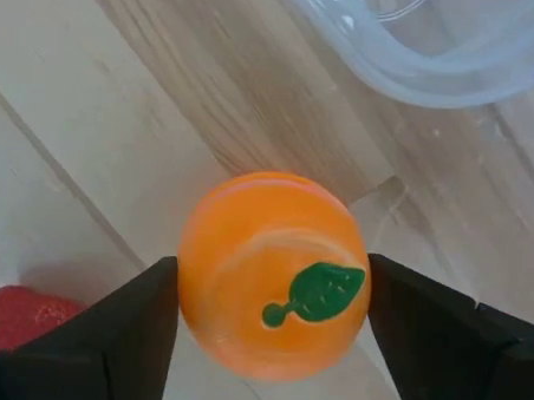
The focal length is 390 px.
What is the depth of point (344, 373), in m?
0.142
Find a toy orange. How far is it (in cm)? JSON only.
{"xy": [272, 273], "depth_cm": 8.7}
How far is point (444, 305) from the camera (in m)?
0.072
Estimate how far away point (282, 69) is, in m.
0.118
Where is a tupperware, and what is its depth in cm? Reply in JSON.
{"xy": [447, 43], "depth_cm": 11.3}
